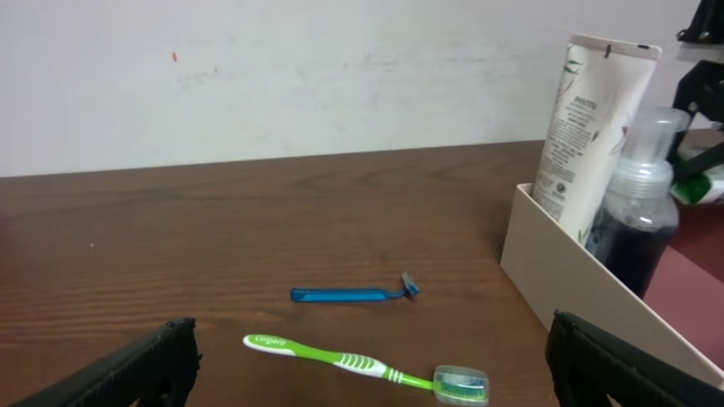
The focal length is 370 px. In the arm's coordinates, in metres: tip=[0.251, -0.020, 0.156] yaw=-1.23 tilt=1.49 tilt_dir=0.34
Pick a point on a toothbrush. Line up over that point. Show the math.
Toothbrush: pixel (458, 384)
Spot straight below the gripper: below the image
Gap right in the image ≈ 0.064 m
Gap up in the image ≈ 0.087 m
Image right, in the arm's axes = (cos(yaw), sin(yaw)) = (cos(-1.23), sin(-1.23)) = (0.334, -0.942)
Image up, in the arm's axes = (-sin(yaw), cos(yaw)) = (0.942, 0.334)
Move = gap right × image right + gap up × image up = 0.064 × (0.334, -0.942) + 0.087 × (0.942, 0.334) = (0.103, -0.031) m
Goal = tip + move = (0.251, -0.020) + (0.103, -0.031) = (0.354, -0.051) m
Distance to move = √(0.103² + (-0.031)²) = 0.108 m
Lined up before the move (within 0.02 m)? 0.108 ≥ 0.02, so no
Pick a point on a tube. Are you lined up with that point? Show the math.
Tube: pixel (609, 66)
Spot straight below the gripper: below the image
Gap right in the image ≈ 0.160 m
Gap up in the image ≈ 0.185 m
Image right, in the arm's axes = (cos(yaw), sin(yaw)) = (cos(-1.23), sin(-1.23)) = (0.334, -0.942)
Image up, in the arm's axes = (-sin(yaw), cos(yaw)) = (0.942, 0.334)
Move = gap right × image right + gap up × image up = 0.160 × (0.334, -0.942) + 0.185 × (0.942, 0.334) = (0.228, -0.089) m
Goal = tip + move = (0.251, -0.020) + (0.228, -0.089) = (0.479, -0.109) m
Distance to move = √(0.228² + (-0.089)²) = 0.245 m
Lined up (within 0.02 m)? 0.245 ≥ 0.02, so no
